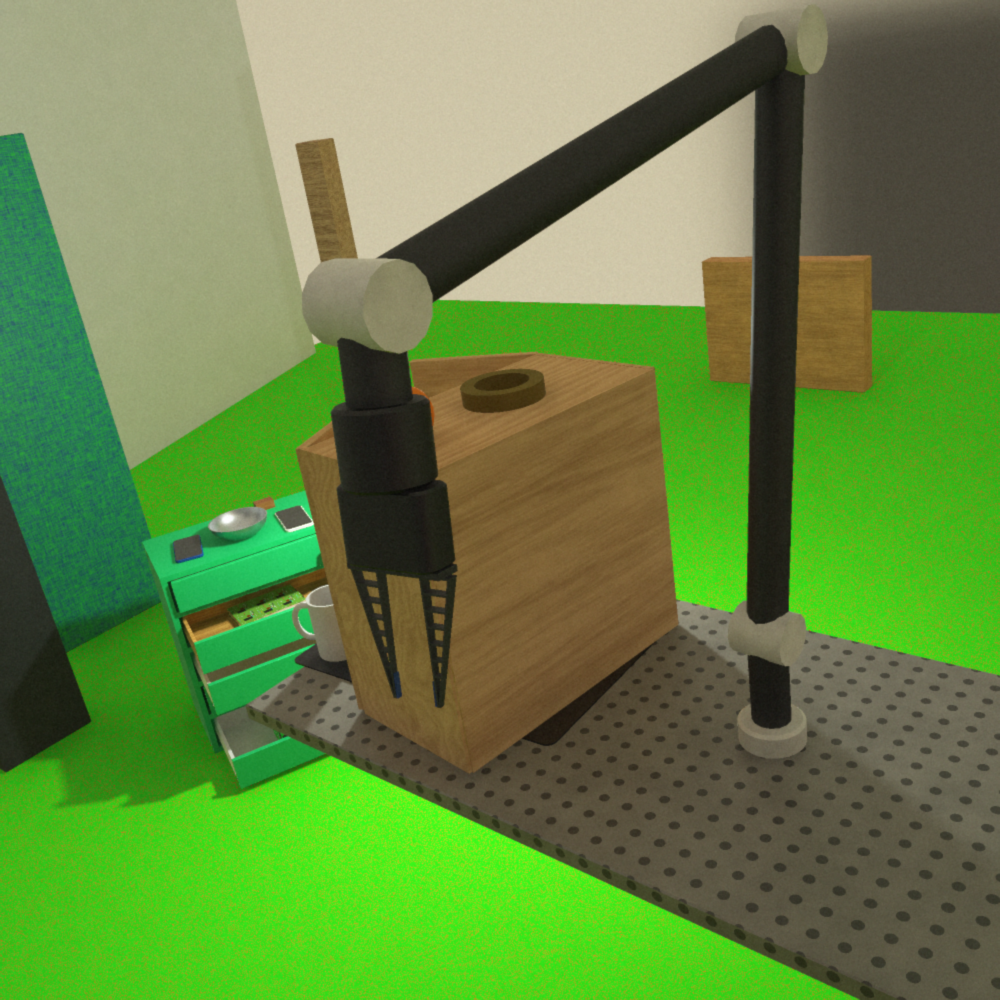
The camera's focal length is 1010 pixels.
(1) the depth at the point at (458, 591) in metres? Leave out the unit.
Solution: 1.22
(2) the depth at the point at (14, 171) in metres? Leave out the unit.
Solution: 2.97
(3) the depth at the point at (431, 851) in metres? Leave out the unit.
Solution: 2.20
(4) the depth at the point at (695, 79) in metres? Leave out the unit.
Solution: 0.91
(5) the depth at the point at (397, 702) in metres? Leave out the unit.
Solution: 1.37
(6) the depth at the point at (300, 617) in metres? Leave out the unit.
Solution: 2.48
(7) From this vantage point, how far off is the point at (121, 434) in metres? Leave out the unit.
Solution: 4.95
